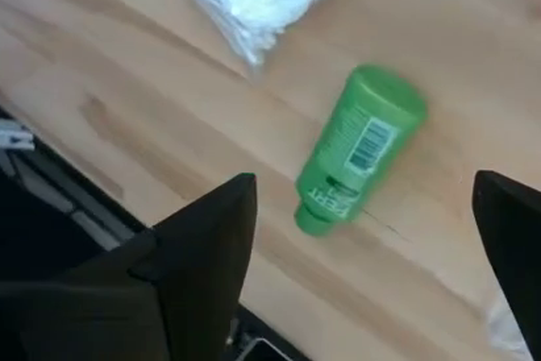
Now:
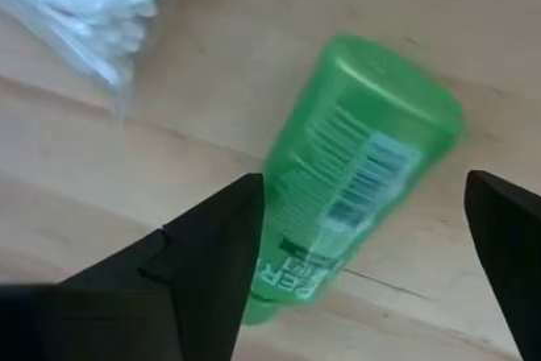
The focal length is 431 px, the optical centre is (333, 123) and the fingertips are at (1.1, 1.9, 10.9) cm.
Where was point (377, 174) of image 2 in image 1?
[374, 139]
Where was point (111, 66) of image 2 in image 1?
[253, 54]
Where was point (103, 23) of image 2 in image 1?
[257, 33]
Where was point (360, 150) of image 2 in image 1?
[365, 126]
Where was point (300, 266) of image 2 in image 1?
[337, 194]
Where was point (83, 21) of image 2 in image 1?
[247, 30]
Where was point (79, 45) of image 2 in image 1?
[241, 41]
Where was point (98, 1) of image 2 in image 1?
[258, 23]
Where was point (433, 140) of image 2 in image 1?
[406, 122]
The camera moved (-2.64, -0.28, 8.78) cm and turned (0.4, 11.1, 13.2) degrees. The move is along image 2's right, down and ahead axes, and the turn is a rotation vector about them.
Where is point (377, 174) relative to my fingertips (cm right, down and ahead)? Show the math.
In image 1: (374, 139)
Lens distortion: small
With the camera's turn undone = (374, 139) rotated by (-0.4, -11.1, -13.2) degrees = (294, 142)
Parallax in x = 294 - 377 = -83 px
Pixels from centre = 294 - 333 = -39 px
Depth = (focal length * move right - pixels from centre * move ahead) / parallax = (431 * (-2.64) - (-39) * 8.78) / (-83) = (-1137.84 - (-342.42)) / (-83) = -795.42 / (-83) = 9.6 cm
Right of the camera = (x - centre x) * depth / focal length = (377 - 333) * 9.6 / 431 = 1.0 cm
Down from the camera = (y - centre y) * depth / focal length = (174 - 123) * 9.6 / 431 = 1.1 cm
From the fingertips = (right, down, depth) - fingertips = (1.0, 1.1, 9.6) - (1.1, 1.9, 10.9) = (-0.1, -0.8, -1.3) cm
Between the fingers? maybe
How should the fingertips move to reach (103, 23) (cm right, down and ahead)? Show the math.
In image 1: (257, 33)
Lens distortion: small
With the camera's turn undone = (257, 33) rotated by (-0.4, -11.1, -13.2) degrees = (148, 62)
Parallax in x = 148 - 103 = 45 px
Pixels from centre = 148 - 333 = -185 px
Depth = (focal length * move right - pixels from centre * move ahead) / parallax = (431 * (-2.64) - (-185) * 8.78) / 45 = (-1137.84 - (-1624.3)) / 45 = 486.46 / 45 = 10.8 cm
Right of the camera = (x - centre x) * depth / focal length = (103 - 333) * 10.8 / 431 = -5.8 cm
Down from the camera = (y - centre y) * depth / focal length = (23 - 123) * 10.8 / 431 = -2.5 cm
From the fingertips = (right, down, depth) - fingertips = (-5.8, -2.5, 10.8) - (1.1, 1.9, 10.9) = (-6.9, -4.4, -0.1) cm
Between the fingers? no
